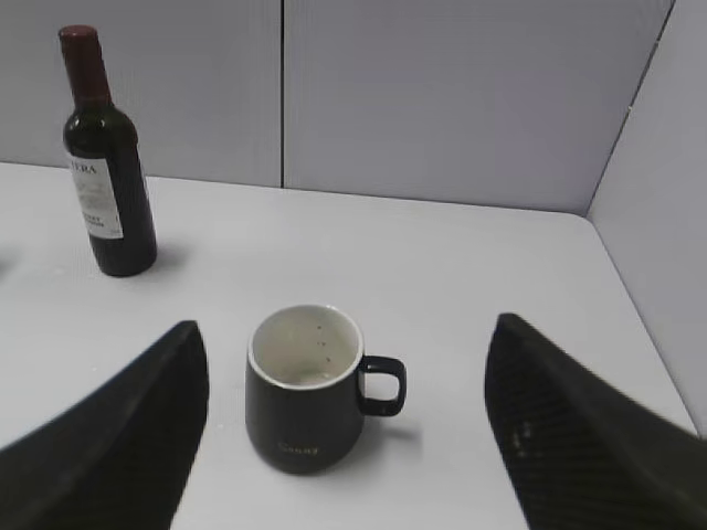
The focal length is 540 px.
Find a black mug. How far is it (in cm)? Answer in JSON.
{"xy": [312, 389], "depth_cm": 33.6}
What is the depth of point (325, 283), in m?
0.54
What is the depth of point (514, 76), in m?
0.58
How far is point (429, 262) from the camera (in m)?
0.58
